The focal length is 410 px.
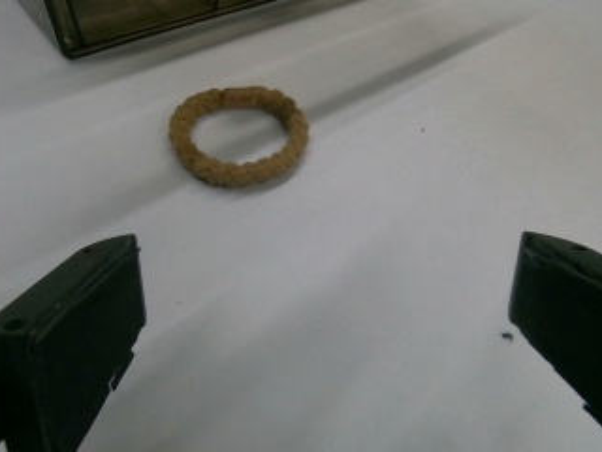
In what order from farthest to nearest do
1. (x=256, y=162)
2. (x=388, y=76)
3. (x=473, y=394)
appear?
(x=388, y=76) > (x=256, y=162) > (x=473, y=394)

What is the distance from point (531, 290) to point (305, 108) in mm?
130

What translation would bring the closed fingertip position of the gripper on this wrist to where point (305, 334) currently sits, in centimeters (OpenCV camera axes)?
(-0.4, 2.7, 1.3)

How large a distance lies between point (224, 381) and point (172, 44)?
165 millimetres

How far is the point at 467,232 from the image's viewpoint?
0.160 m

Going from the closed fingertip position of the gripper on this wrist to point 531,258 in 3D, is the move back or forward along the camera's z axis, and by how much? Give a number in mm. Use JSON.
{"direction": "back", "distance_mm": 29}

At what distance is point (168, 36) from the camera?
20.2cm

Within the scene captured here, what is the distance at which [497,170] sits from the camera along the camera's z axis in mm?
184

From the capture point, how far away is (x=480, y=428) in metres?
0.119

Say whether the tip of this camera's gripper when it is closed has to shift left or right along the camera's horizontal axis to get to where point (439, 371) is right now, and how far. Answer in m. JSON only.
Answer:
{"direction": "right", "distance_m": 0.037}

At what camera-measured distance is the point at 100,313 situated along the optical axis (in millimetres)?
70

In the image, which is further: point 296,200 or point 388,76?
point 388,76

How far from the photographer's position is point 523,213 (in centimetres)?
17.2

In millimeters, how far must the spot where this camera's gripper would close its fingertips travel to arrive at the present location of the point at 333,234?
37

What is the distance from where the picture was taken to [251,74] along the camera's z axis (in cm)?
19.6

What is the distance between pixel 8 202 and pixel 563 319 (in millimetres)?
161

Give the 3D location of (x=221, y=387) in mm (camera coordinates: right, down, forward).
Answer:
(-22, 45, 113)

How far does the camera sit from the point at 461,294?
0.144 metres

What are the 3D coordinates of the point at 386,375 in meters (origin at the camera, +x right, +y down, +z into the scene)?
(0.025, 0.045, 0.123)

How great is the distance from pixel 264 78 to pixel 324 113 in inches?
1.41

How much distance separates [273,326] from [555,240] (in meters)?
0.078

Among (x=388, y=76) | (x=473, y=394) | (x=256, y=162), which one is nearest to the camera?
(x=473, y=394)

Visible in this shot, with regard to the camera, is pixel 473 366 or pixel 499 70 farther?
pixel 499 70

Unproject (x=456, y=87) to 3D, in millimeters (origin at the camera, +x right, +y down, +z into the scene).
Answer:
(81, -73, 217)

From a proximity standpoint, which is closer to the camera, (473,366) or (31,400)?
(31,400)

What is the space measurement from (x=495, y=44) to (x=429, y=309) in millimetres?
193

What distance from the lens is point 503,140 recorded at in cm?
19.8
